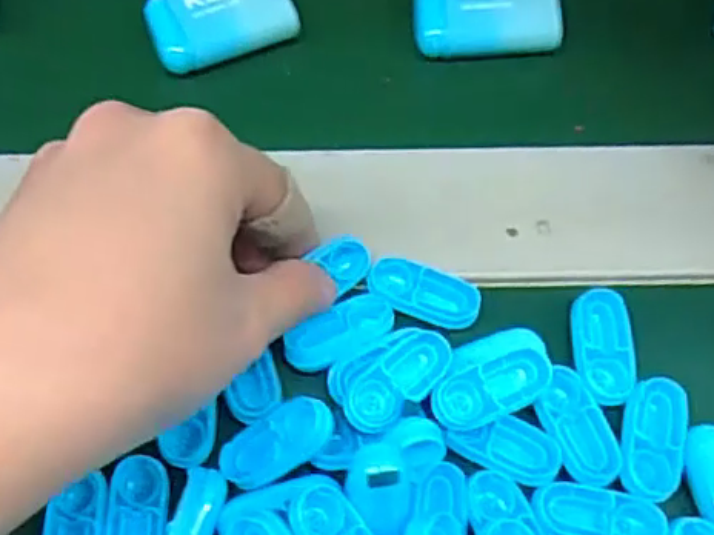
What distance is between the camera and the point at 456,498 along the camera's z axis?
9.34 inches

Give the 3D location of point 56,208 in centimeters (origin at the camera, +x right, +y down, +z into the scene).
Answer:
(-6.5, -1.3, 18.0)

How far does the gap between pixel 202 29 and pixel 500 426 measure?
172 millimetres

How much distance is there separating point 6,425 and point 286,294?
0.274ft

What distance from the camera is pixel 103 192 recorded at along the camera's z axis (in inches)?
7.09

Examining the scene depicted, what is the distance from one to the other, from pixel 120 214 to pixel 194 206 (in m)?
0.017

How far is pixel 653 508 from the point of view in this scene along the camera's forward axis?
241 millimetres

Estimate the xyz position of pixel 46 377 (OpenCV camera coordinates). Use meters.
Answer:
(-0.061, 0.022, 0.167)

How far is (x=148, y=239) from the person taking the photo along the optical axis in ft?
0.597

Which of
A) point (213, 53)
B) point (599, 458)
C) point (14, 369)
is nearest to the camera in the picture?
point (14, 369)

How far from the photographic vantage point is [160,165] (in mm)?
187

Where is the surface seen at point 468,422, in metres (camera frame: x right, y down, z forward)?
(0.030, 0.042, 0.241)

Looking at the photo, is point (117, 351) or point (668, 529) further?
point (668, 529)

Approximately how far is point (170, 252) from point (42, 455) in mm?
49

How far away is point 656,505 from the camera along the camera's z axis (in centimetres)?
24.1

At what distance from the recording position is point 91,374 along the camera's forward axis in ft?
0.566

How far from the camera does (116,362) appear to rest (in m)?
0.176

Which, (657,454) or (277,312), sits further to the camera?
(657,454)

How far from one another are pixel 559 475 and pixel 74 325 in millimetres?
144

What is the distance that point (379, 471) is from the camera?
0.704 ft

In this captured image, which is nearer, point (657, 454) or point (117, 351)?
point (117, 351)

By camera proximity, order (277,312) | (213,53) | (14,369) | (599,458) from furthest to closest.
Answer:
1. (213,53)
2. (599,458)
3. (277,312)
4. (14,369)

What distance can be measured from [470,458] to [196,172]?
0.111 metres
